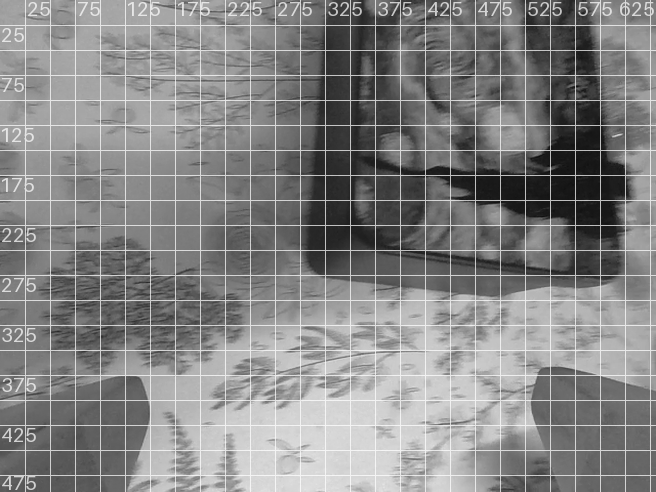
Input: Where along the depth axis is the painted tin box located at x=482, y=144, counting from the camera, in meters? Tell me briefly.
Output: 0.163 m or so.
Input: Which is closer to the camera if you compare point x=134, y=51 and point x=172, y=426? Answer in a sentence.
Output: Point x=172, y=426 is the nearer one.
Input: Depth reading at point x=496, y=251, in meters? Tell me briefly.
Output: About 0.153 m.
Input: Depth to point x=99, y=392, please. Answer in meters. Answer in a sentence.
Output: I'd estimate 0.082 m.
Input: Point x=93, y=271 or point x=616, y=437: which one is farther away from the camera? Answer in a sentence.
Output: The farther one is point x=93, y=271.
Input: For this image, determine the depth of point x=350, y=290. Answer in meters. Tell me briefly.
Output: About 0.211 m from the camera.
